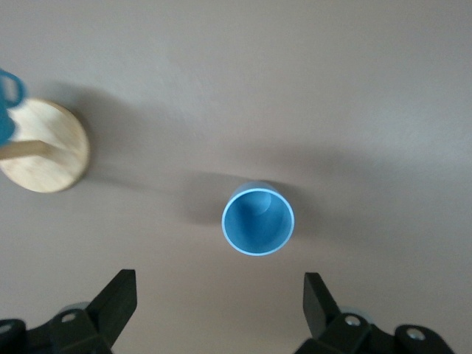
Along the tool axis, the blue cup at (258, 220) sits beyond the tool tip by 9 inches.
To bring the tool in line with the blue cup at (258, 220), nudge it right.
